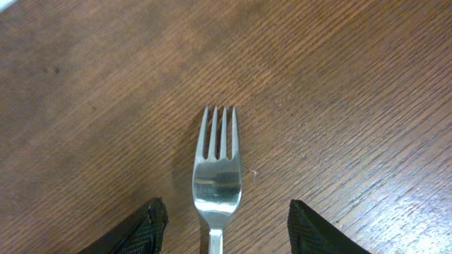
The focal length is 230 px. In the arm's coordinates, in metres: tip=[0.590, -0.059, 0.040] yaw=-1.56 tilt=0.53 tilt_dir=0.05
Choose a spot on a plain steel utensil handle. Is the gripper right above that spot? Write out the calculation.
Plain steel utensil handle: pixel (215, 233)
Going straight down, the gripper lands at: (225, 193)
Error right in the picture ≈ -0.005 m
Error up in the picture ≈ -0.023 m
Picture right, in the arm's axes = (cos(yaw), sin(yaw)) = (cos(-1.56), sin(-1.56)) = (0.011, -1.000)
Picture up, in the arm's axes = (-sin(yaw), cos(yaw)) = (1.000, 0.011)
Move = error right × picture right + error up × picture up = -0.005 × (0.011, -1.000) + (-0.023) × (1.000, 0.011) = (-0.023, 0.005) m
Target = tip + move = (0.590, -0.059) + (-0.023, 0.005) = (0.567, -0.054) m
Length of the move = √((-0.023)² + 0.005²) = 0.024 m
Lined up (within 0.02 m)? 0.024 ≥ 0.02, so no
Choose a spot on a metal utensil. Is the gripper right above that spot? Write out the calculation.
Metal utensil: pixel (217, 172)
Going straight down, the gripper lands at: (225, 193)
Error right in the picture ≈ -0.005 m
Error up in the picture ≈ 0.012 m
Picture right, in the arm's axes = (cos(yaw), sin(yaw)) = (cos(-1.56), sin(-1.56)) = (0.011, -1.000)
Picture up, in the arm's axes = (-sin(yaw), cos(yaw)) = (1.000, 0.011)
Move = error right × picture right + error up × picture up = -0.005 × (0.011, -1.000) + 0.012 × (1.000, 0.011) = (0.012, 0.005) m
Target = tip + move = (0.590, -0.059) + (0.012, 0.005) = (0.602, -0.054) m
Length of the move = √(0.012² + 0.005²) = 0.013 m
Lined up (within 0.02 m)? 0.013 < 0.02, so yes
